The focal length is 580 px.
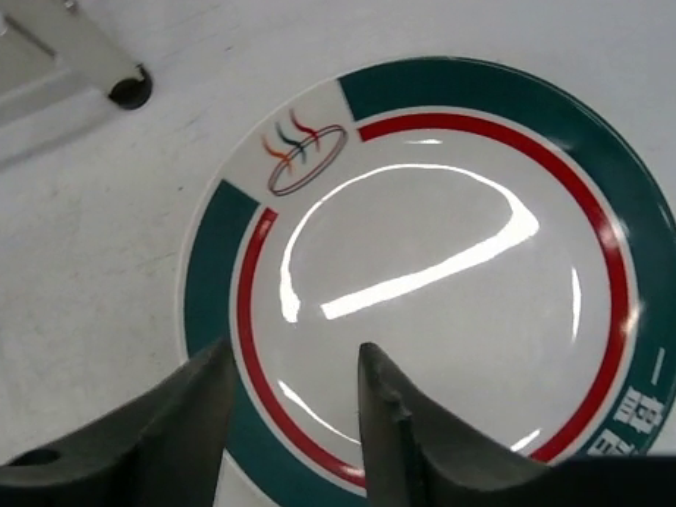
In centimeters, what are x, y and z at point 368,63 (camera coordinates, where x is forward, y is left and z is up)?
(24.1, -1.2, 7.7)

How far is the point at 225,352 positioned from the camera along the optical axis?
0.132 metres

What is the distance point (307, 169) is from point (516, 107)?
89 millimetres

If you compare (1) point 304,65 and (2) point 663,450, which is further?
(1) point 304,65

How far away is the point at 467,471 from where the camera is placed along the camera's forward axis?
6.9 centimetres

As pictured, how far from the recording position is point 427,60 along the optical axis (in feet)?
0.780

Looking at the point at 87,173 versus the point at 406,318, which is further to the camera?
the point at 87,173

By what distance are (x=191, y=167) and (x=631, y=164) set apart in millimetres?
187

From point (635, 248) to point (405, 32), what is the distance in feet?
0.445

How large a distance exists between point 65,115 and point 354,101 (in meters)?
0.151

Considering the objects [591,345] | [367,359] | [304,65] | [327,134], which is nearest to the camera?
[367,359]

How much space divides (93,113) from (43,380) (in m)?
0.134

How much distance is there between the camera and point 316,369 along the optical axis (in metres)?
0.245

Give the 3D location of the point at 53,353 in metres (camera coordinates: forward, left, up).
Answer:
(0.271, 0.139, -0.049)

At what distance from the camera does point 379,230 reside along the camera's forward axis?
24.9 centimetres

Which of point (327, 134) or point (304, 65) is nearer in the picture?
point (327, 134)

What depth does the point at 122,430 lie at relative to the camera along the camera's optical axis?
85 mm

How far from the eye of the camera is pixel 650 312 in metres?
0.215

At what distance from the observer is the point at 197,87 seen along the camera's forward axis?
27.9cm

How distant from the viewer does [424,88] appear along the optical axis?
24.2 cm

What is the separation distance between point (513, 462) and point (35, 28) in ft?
0.751

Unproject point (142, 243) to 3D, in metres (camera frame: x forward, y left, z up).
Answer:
(0.272, 0.093, 0.004)

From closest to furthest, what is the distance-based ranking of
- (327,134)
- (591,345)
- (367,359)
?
(367,359)
(591,345)
(327,134)
